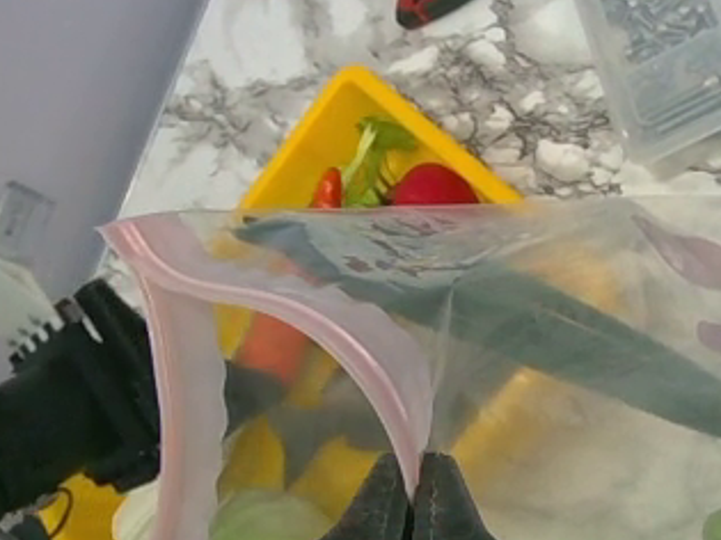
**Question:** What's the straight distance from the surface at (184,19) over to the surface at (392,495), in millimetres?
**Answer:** 780

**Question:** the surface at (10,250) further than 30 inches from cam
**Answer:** no

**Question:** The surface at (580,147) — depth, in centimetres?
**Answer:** 52.6

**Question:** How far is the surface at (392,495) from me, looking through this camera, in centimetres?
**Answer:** 12.0

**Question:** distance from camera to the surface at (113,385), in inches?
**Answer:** 16.9

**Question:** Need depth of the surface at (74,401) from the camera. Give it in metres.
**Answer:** 0.425

